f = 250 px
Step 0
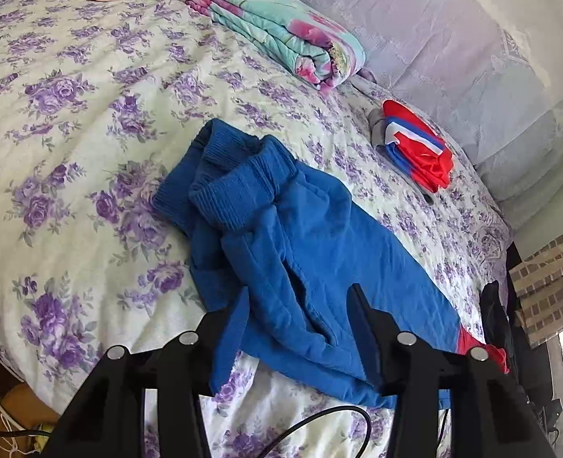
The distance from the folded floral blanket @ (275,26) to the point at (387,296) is 53.0cm.
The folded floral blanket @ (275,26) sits 40.3cm from the camera.
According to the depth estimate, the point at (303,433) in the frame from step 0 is 13.8cm from the camera.
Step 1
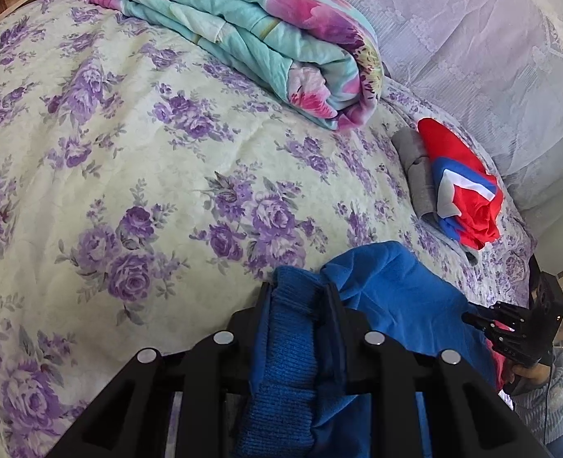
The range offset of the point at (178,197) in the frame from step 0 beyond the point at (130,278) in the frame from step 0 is 2.1cm.
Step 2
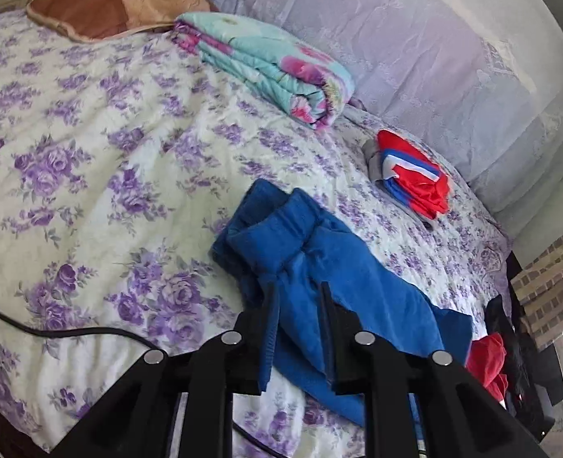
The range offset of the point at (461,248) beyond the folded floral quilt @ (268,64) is 29.1cm.
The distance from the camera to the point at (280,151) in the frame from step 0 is 17.8cm.
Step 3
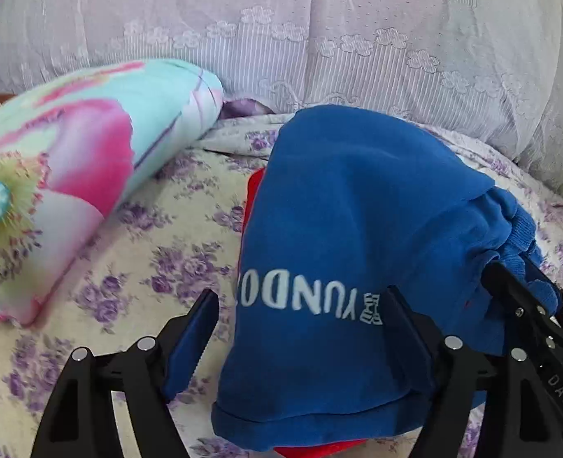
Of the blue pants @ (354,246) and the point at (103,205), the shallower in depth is the blue pants @ (354,246).
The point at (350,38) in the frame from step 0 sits 57.9cm from the camera.
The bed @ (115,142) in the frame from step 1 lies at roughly 10.9cm from the camera.
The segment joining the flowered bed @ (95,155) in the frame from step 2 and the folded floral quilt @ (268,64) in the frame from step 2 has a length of 40.6cm.
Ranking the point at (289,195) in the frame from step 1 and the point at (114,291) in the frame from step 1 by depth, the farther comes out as the point at (289,195) in the frame from step 1.
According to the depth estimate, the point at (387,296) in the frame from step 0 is 24.7cm from the camera.
